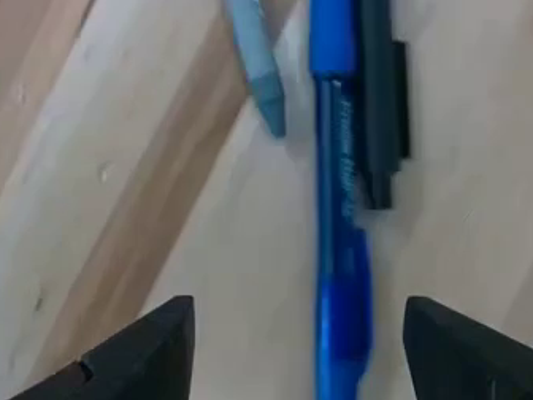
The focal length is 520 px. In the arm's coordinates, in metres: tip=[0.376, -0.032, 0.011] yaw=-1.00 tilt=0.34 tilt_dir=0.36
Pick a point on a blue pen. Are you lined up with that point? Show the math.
Blue pen: pixel (337, 213)
Where the gripper would land: (294, 305)
Offset right in the image ≈ 0.009 m
Offset up in the image ≈ 0.024 m
Image right, in the arm's axes = (cos(yaw), sin(yaw)) = (cos(-1.00), sin(-1.00)) = (0.540, -0.841)
Image up, in the arm's axes = (-sin(yaw), cos(yaw)) = (0.841, 0.540)
Move = offset right × image right + offset up × image up = 0.009 × (0.540, -0.841) + 0.024 × (0.841, 0.540) = (0.025, 0.005) m
Goal = tip + move = (0.376, -0.032) + (0.025, 0.005) = (0.401, -0.027) m
Length of the move = √(0.025² + 0.005²) = 0.025 m
Lined up (within 0.02 m)? 0.025 ≥ 0.02, so no
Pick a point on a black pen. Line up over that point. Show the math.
Black pen: pixel (384, 88)
Where the gripper would land: (294, 305)
Offset right in the image ≈ 0.021 m
Offset up in the image ≈ 0.054 m
Image right, in the arm's axes = (cos(yaw), sin(yaw)) = (cos(-1.00), sin(-1.00)) = (0.540, -0.841)
Image up, in the arm's axes = (-sin(yaw), cos(yaw)) = (0.841, 0.540)
Move = offset right × image right + offset up × image up = 0.021 × (0.540, -0.841) + 0.054 × (0.841, 0.540) = (0.057, 0.011) m
Goal = tip + move = (0.376, -0.032) + (0.057, 0.011) = (0.433, -0.021) m
Length of the move = √(0.057² + 0.011²) = 0.058 m
Already lined up (within 0.02 m)? 0.058 ≥ 0.02, so no
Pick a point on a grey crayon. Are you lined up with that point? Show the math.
Grey crayon: pixel (246, 29)
Where the gripper would land: (294, 305)
Offset right in the image ≈ -0.013 m
Offset up in the image ≈ 0.069 m
Image right, in the arm's axes = (cos(yaw), sin(yaw)) = (cos(-1.00), sin(-1.00)) = (0.540, -0.841)
Image up, in the arm's axes = (-sin(yaw), cos(yaw)) = (0.841, 0.540)
Move = offset right × image right + offset up × image up = -0.013 × (0.540, -0.841) + 0.069 × (0.841, 0.540) = (0.051, 0.048) m
Goal = tip + move = (0.376, -0.032) + (0.051, 0.048) = (0.427, 0.016) m
Length of the move = √(0.051² + 0.048²) = 0.070 m
Lined up (within 0.02 m)? 0.070 ≥ 0.02, so no
